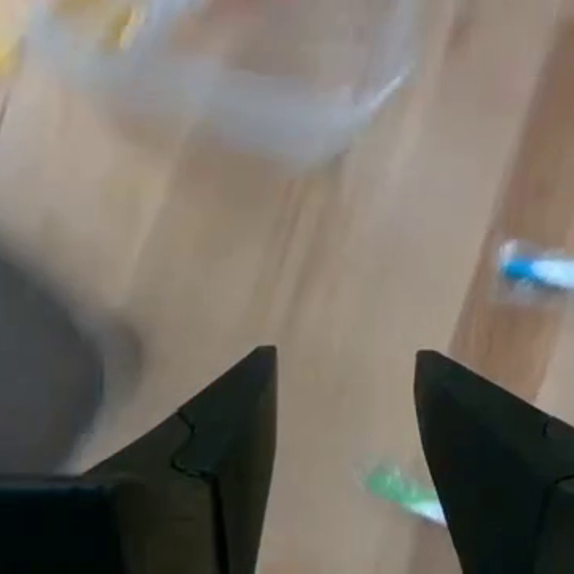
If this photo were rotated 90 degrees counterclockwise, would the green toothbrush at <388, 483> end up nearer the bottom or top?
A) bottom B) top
B
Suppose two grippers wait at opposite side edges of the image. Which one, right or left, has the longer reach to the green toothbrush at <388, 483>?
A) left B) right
A
